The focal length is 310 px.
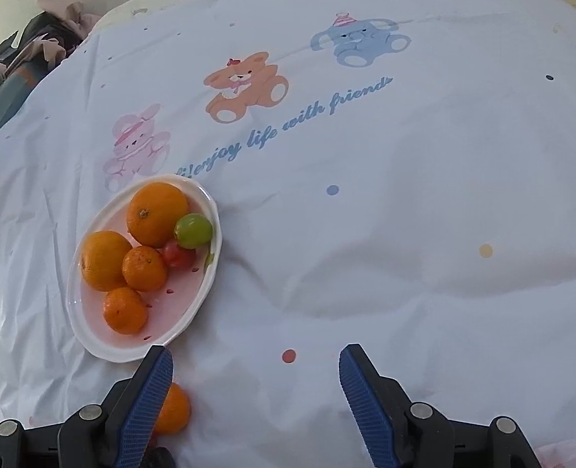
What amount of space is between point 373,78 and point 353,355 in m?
0.295

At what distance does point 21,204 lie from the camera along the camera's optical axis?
40.1 cm

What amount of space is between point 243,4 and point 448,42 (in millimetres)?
399

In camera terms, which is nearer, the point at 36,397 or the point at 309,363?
the point at 309,363

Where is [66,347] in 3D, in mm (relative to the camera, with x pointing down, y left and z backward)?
(119, 242, -261)

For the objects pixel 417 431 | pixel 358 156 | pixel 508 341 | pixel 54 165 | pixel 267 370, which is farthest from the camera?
pixel 54 165

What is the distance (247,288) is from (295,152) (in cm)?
13.4

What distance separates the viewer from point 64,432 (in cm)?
5.2

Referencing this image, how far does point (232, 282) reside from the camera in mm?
249

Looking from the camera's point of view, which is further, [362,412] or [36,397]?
[36,397]

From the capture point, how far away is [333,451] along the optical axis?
0.518 ft

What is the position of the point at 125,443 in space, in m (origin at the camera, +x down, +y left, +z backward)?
(0.053, 0.041, -0.059)

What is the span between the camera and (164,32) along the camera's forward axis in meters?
0.529

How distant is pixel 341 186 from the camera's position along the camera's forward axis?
254mm

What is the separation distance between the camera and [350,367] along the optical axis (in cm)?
10.2

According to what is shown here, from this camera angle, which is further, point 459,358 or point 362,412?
point 459,358

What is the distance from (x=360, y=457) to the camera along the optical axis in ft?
0.494

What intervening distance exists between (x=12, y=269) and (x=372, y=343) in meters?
0.510

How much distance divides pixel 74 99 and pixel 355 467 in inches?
28.68

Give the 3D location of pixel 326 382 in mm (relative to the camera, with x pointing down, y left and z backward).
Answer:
(96, -27, -186)

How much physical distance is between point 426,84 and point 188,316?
314mm

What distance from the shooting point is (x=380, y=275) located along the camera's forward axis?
0.697 feet

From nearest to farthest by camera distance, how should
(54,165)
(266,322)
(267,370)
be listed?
(267,370), (266,322), (54,165)
